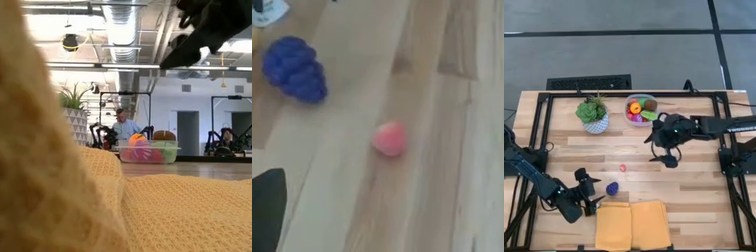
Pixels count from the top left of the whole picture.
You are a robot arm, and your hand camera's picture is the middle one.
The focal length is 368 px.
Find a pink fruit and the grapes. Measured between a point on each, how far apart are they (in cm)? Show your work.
Pink fruit: at (389, 139), depth ~ 29.1 cm
Grapes: at (294, 70), depth ~ 30.7 cm
Difference in the image plane ~ 9.7 cm
Depth difference = 30.7 - 29.1 = 1.6 cm
Total distance = sqrt(difference in the image plane**2 + depth difference**2) = sqrt(9.7**2 + 1.6**2) = 9.8 cm
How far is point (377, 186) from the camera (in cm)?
29.4
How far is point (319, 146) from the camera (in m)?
0.312
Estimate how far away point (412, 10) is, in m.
0.398
